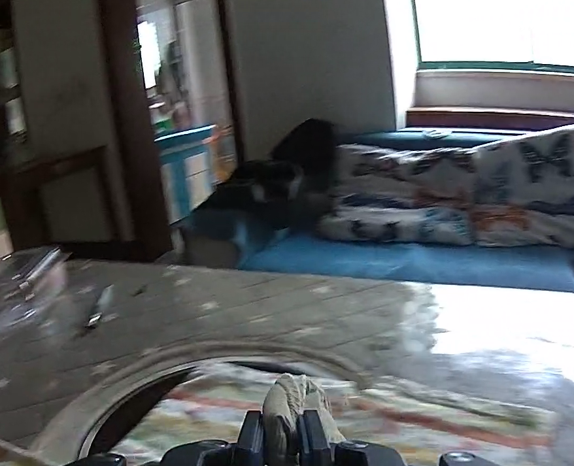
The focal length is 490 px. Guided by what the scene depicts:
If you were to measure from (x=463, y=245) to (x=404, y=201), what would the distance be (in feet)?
1.028

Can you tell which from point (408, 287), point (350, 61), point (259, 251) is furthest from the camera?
point (350, 61)

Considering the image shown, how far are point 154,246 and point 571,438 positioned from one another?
2.837 m

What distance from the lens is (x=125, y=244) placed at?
115.62 inches

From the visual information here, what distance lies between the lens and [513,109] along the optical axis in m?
2.165

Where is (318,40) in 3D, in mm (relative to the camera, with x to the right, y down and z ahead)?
(143, -898, 2127)

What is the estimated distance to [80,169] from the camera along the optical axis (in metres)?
2.713

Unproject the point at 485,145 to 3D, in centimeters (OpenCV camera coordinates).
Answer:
(78.3, -36.7, 180.7)

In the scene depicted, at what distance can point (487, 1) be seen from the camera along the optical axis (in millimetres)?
2389

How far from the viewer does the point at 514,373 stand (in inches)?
15.73

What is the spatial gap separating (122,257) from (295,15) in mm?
1819

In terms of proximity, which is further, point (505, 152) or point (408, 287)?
point (505, 152)

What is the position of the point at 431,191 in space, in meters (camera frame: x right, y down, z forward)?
(0.562, -0.171, 1.850)

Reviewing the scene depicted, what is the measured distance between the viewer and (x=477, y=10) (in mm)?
2431

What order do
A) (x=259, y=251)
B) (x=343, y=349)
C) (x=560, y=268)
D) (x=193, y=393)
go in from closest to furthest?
(x=193, y=393) < (x=343, y=349) < (x=560, y=268) < (x=259, y=251)

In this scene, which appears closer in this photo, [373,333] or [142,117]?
[373,333]

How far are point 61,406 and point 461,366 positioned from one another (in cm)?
39.2

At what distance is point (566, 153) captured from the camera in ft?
5.369

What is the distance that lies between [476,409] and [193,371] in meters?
0.273

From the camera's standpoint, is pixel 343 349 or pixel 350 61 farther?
pixel 350 61

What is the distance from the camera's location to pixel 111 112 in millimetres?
2691

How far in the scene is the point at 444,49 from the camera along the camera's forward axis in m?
2.585

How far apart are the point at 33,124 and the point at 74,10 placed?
33.83 inches
